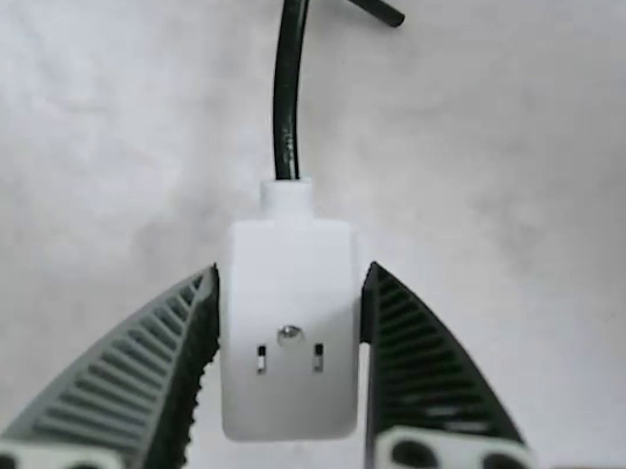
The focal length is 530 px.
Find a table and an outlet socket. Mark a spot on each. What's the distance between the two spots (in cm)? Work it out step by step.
Table: at (60, 142), depth ~ 14.7 cm
Outlet socket: at (288, 311), depth ~ 11.3 cm
Offset across the image ~ 7.2 cm
Depth offset = 14.7 - 11.3 = 3.4 cm
Straight-line distance = sqrt(offset across the image**2 + depth offset**2) = sqrt(7.2**2 + 3.4**2) = 8.0 cm
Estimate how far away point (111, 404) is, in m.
0.090
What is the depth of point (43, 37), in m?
0.136
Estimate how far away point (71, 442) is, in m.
0.083
